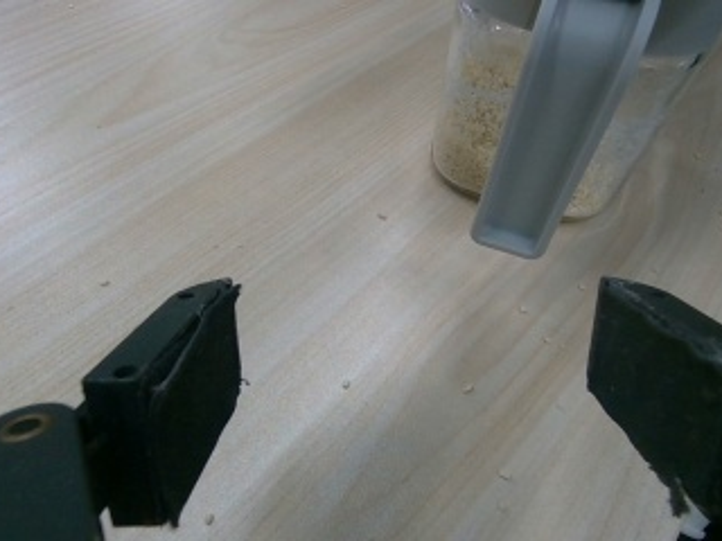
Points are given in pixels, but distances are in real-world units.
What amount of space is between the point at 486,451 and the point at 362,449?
0.109 feet

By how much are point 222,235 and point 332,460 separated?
0.275ft

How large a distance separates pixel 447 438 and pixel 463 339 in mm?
31

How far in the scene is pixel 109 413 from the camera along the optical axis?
0.063 metres

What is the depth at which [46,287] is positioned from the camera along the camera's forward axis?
154 millimetres

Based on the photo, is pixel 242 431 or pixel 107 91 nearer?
pixel 242 431

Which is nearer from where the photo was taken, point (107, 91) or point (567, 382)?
point (567, 382)

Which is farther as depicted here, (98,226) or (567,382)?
(98,226)

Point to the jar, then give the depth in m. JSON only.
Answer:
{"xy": [531, 125], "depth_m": 0.113}

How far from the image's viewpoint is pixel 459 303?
0.512ft

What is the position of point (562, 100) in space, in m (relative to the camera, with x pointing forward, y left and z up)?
(0.107, -0.045, 0.038)

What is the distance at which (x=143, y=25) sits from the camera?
0.242 metres

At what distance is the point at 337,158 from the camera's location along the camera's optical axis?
192 mm

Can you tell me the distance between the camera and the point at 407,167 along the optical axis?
191 millimetres

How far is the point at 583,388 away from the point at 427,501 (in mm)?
57

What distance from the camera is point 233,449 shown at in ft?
0.419

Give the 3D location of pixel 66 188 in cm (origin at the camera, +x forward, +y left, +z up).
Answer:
(17.8, 10.6, 3.0)

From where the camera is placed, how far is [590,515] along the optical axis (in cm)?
12.1
